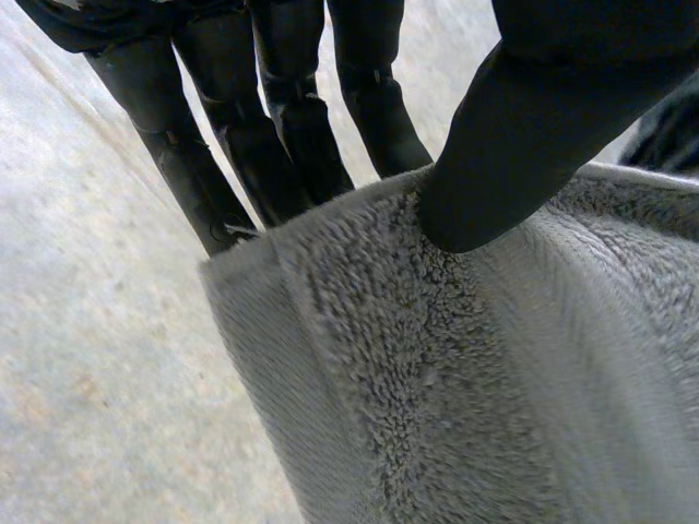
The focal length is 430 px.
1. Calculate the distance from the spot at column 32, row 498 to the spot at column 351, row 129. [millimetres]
Looks like 712 mm.
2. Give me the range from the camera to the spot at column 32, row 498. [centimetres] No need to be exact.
The depth is 52 cm.
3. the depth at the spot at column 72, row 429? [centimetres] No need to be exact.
It's 55 cm away.
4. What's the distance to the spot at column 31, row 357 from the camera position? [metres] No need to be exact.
I'd say 0.55 m.
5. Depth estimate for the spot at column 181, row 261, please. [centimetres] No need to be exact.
That's 64 cm.
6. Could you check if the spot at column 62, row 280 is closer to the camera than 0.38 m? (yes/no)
No.
